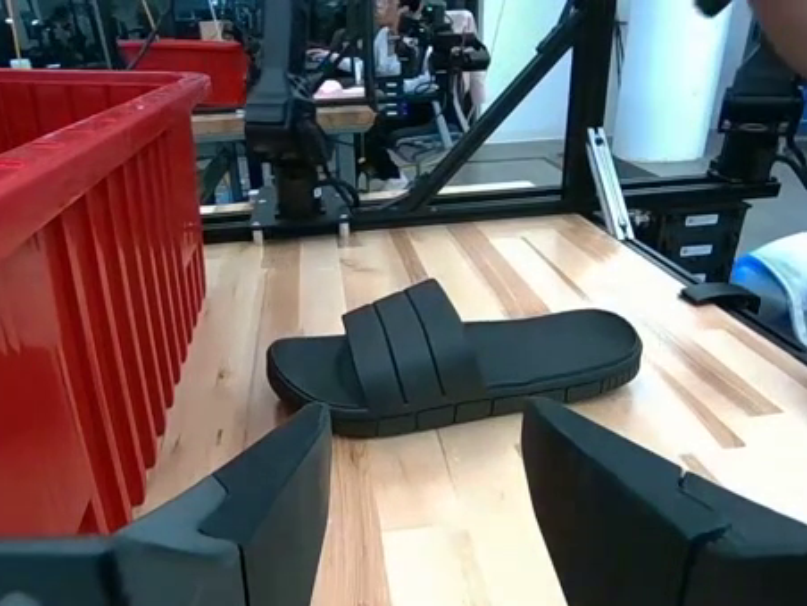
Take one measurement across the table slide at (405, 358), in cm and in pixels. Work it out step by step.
True span ≈ 25.6 cm
Opposite edges: (270, 384), (621, 318)
Span in the image = √((621 - 270)² + (384 - 318)²) = 357 px
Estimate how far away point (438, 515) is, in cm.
30.6
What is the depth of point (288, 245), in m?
0.710
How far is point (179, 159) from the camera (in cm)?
43.8
